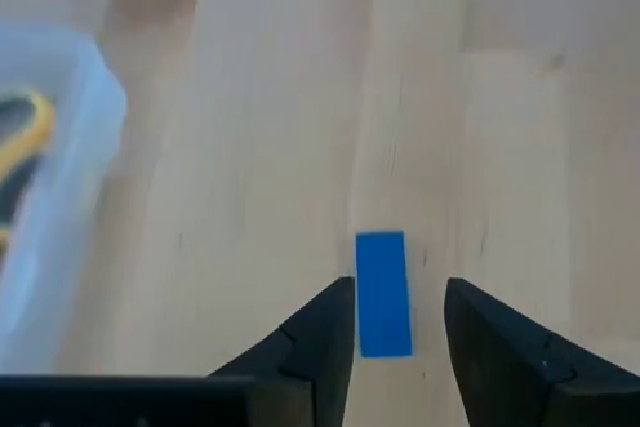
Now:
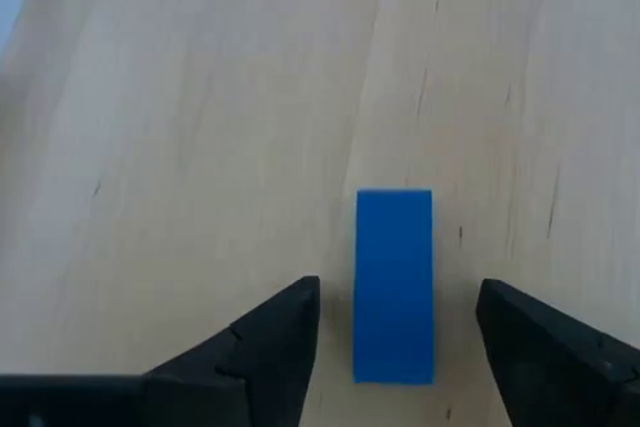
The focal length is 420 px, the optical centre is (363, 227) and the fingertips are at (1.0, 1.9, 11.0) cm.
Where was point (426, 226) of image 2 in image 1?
[401, 257]
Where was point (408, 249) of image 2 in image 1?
[391, 273]
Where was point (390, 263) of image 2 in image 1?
[380, 282]
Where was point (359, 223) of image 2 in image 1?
[358, 256]
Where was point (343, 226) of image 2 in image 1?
[347, 259]
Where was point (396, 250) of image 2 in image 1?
[384, 273]
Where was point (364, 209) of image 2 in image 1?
[361, 246]
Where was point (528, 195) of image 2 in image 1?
[467, 232]
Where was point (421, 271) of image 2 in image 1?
[400, 288]
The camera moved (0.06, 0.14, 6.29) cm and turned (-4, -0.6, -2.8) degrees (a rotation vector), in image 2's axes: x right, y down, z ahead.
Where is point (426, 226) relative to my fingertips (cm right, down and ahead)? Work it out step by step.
Match in image 1: (401, 257)
Lens distortion: small
Without the rotation = (401, 257) rotated by (4, 0.6, 2.8) degrees = (405, 230)
Shift in x = 405 - 426 = -21 px
Pixels from centre = 405 - 363 = 42 px
Depth = (focal length * move right - pixels from centre * move ahead) / shift = (420 * 0.06 - 42 * 6.29) / (-21) = (25.2 - 264.18) / (-21) = -238.98 / (-21) = 11.4 cm
Right of the camera = (x - centre x) * depth / focal length = (426 - 363) * 11.4 / 420 = 1.7 cm
Down from the camera = (y - centre y) * depth / focal length = (226 - 227) * 11.4 / 420 = 0.0 cm
From the fingertips = (right, down, depth) - fingertips = (1.7, 0.0, 11.4) - (1.0, 1.9, 11.0) = (0.7, -1.9, 0.4) cm
Would the fingertips close on that exact spot? maybe
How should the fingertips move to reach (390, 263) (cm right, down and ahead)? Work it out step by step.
Match in image 1: (380, 282)
Lens distortion: small
Without the rotation = (380, 282) rotated by (4, 0.6, 2.8) degrees = (382, 253)
Shift in y = 253 - 263 = -10 px
Pixels from centre = 253 - 227 = 26 px
Depth = (focal length * move down - pixels from centre * move ahead) / shift = (420 * 0.14 - 26 * 6.29) / (-10) = (58.8 - 163.54) / (-10) = -104.74 / (-10) = 10.5 cm
Right of the camera = (x - centre x) * depth / focal length = (390 - 363) * 10.5 / 420 = 0.7 cm
Down from the camera = (y - centre y) * depth / focal length = (263 - 227) * 10.5 / 420 = 0.9 cm
From the fingertips = (right, down, depth) - fingertips = (0.7, 0.9, 10.5) - (1.0, 1.9, 11.0) = (-0.3, -1.0, -0.5) cm
Would the fingertips close on that exact spot? maybe
